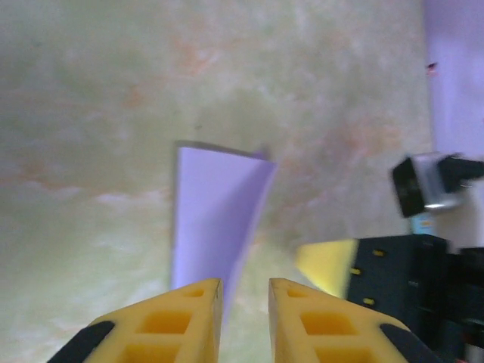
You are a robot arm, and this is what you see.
<question>how much further does the gripper need to advance to be level with the paper plane at x=215, y=219
[a] 91 mm [b] 148 mm [c] 56 mm</question>
<answer>[a]</answer>
<question>Figure out whether the paper plane at x=215, y=219 lies left or right of the hand.
[a] right [b] left</question>
<answer>[b]</answer>
